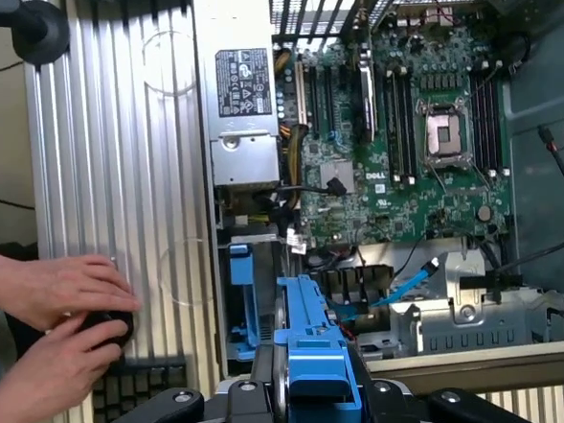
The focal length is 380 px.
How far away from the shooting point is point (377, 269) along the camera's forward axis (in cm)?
44.4

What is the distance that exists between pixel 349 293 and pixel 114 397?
1.098 feet

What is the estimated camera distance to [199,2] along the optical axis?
0.36 m

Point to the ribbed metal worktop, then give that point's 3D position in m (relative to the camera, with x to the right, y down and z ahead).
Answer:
(98, 153), at (-0.255, -0.080, 0.517)

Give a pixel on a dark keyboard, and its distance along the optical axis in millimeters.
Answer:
(146,380), 486 millimeters

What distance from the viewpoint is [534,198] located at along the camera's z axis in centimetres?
48.6

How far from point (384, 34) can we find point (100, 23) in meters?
0.39

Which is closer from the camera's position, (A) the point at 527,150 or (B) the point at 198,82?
(B) the point at 198,82

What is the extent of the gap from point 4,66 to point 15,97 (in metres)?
0.12

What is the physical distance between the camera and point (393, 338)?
0.44 meters

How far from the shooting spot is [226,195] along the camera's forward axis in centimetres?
39.8

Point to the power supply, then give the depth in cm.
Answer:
(241,85), 36.0 cm

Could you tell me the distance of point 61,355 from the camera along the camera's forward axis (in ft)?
1.37

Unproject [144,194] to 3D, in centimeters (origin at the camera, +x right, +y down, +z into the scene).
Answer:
(-19.2, -2.4, 52.2)

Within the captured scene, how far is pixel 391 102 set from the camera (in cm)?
51.0

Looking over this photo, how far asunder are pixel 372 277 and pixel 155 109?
0.37 m

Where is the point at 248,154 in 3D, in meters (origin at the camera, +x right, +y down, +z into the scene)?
(-0.032, -0.054, 0.362)

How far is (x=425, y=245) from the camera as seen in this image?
53.7 centimetres

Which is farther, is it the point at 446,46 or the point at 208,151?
the point at 446,46

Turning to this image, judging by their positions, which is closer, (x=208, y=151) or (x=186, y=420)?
(x=186, y=420)
